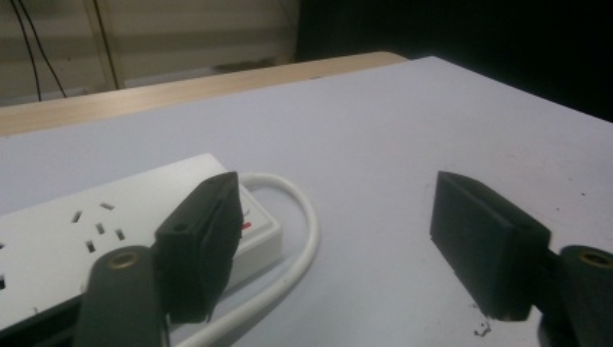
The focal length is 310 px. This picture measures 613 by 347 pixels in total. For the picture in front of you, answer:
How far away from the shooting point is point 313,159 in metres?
0.266

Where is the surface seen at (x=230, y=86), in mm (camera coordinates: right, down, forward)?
(-98, -114, 405)

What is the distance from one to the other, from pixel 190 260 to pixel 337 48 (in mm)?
1135

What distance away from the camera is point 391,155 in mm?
287

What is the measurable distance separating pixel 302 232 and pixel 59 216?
0.132 m

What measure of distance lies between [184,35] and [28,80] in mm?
576

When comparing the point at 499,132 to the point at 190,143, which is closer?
the point at 190,143

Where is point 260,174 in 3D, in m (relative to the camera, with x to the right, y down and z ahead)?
(-0.033, 0.000, 0.227)

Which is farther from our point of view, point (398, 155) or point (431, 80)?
point (431, 80)

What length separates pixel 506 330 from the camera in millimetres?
166

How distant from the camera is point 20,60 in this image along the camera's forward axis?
1.027 m

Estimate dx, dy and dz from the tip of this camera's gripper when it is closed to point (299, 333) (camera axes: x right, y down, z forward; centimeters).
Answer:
(-1.3, 7.0, 3.7)

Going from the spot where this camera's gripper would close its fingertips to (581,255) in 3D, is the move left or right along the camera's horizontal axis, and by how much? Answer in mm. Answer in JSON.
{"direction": "right", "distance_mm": 47}

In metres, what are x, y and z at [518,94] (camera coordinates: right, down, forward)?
(0.316, -0.118, 0.465)

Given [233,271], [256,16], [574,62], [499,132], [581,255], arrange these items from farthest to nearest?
[256,16] → [574,62] → [499,132] → [233,271] → [581,255]

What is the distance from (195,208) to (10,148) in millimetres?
246

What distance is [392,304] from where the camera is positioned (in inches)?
6.67

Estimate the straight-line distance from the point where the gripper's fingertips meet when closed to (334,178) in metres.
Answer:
0.137

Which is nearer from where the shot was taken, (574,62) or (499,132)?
(499,132)

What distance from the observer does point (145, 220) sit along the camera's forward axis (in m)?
0.163

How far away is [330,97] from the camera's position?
1.212ft

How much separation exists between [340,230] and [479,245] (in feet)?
0.440

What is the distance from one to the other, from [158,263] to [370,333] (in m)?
0.124

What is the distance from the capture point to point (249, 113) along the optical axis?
1.031ft

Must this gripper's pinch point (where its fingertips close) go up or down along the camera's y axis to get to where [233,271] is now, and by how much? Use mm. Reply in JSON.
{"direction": "down", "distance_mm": 42}

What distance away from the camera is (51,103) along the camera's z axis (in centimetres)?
32.8

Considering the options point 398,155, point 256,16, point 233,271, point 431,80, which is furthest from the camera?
point 256,16
